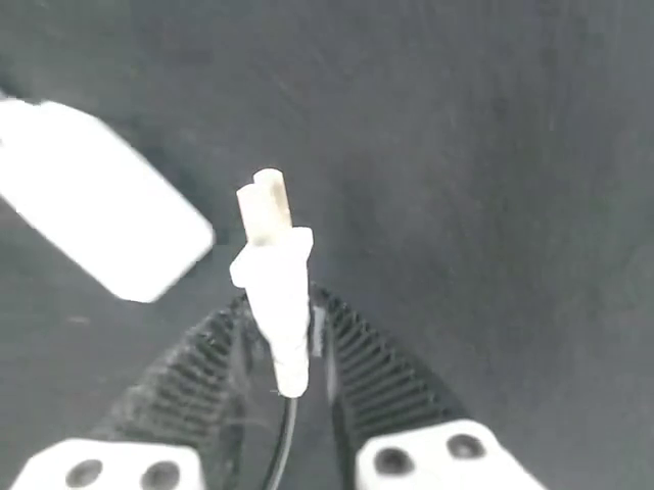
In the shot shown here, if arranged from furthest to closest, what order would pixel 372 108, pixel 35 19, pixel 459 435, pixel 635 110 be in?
pixel 635 110, pixel 372 108, pixel 35 19, pixel 459 435

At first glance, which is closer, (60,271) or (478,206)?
(60,271)

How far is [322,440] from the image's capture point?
0.177 m

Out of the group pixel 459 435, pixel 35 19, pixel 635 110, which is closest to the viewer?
pixel 459 435

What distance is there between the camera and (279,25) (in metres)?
0.139

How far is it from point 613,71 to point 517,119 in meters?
0.042

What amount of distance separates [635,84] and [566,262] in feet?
0.236

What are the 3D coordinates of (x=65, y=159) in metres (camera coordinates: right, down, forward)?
(-0.067, -0.021, 0.122)

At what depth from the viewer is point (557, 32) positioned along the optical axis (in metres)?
0.161

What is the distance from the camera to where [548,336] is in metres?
0.194

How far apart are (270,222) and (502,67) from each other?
0.106 meters

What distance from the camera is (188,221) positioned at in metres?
0.140

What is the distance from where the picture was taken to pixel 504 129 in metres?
0.166

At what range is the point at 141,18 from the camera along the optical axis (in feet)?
0.426

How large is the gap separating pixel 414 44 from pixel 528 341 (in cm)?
12.6

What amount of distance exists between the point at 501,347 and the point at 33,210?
173mm

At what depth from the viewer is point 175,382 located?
91mm

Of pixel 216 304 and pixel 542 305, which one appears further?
pixel 542 305

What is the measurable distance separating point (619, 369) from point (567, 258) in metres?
0.065

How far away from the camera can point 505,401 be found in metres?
0.197

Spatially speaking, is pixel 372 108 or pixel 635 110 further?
pixel 635 110

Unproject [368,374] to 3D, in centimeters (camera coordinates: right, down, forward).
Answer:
(0.9, 2.7, 9.4)

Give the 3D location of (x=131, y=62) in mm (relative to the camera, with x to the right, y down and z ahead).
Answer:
(-54, -50, 132)
